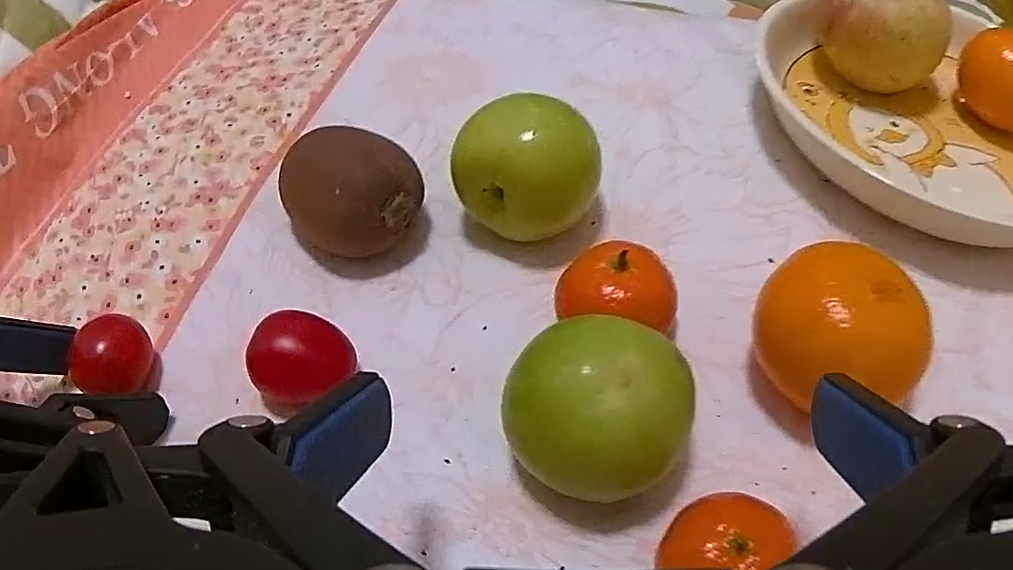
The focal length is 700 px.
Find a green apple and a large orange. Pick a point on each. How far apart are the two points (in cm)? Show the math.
Green apple: pixel (598, 397), depth: about 16.9 cm
Large orange: pixel (837, 309), depth: about 19.6 cm
Difference across the image: about 7.3 cm
Depth difference = 19.6 - 16.9 = 2.7 cm
Total distance = sqrt(difference across the image^2 + depth difference^2) = sqrt(7.3^2 + 2.7^2) = 7.8 cm
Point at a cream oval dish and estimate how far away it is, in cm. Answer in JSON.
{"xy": [909, 153], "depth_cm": 30.9}
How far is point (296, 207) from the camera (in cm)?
24.3
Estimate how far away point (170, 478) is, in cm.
7.7
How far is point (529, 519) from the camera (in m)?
0.187
